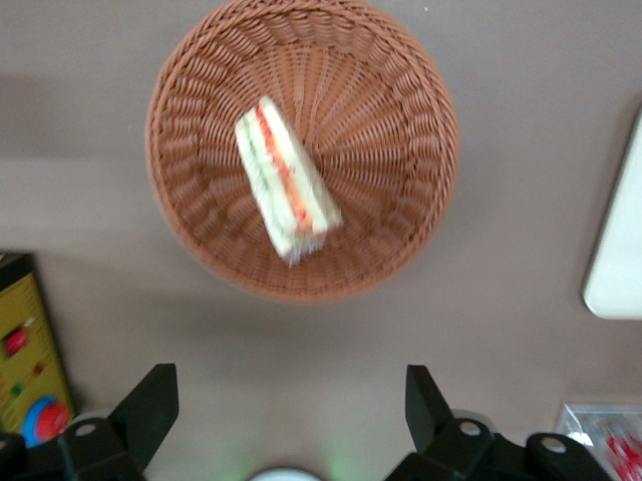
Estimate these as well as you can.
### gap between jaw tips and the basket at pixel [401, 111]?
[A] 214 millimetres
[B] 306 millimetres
[B] 306 millimetres

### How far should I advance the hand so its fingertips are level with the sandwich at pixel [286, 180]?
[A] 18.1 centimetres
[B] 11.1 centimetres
[A] 18.1 centimetres

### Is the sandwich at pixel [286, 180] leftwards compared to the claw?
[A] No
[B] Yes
[B] Yes

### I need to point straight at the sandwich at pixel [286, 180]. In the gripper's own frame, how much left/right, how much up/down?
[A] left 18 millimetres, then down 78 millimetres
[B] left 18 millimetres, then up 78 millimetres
[B] left 18 millimetres, then up 78 millimetres

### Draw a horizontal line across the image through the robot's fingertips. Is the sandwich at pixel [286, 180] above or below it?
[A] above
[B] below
[A] above

